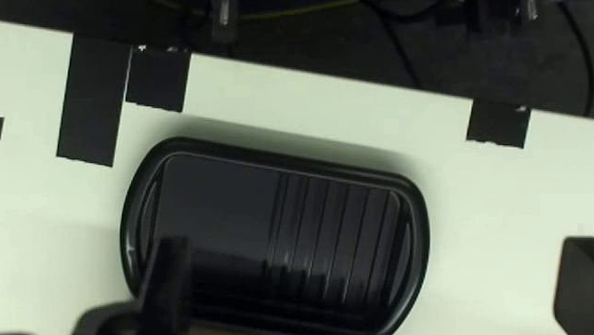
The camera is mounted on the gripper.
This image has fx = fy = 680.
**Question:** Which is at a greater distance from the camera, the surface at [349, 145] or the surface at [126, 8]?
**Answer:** Looks like the surface at [126, 8].

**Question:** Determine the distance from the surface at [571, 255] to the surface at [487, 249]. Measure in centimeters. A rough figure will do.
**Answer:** Around 47 cm.

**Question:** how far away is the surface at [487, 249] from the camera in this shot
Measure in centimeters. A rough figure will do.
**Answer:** Approximately 62 cm.

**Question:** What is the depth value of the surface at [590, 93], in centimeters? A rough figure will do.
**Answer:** 146 cm, roughly.

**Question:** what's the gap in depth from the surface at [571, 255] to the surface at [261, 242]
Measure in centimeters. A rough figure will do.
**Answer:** Around 43 cm, I think.

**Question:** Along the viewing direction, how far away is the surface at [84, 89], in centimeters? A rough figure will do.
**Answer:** It's roughly 57 cm from the lens.

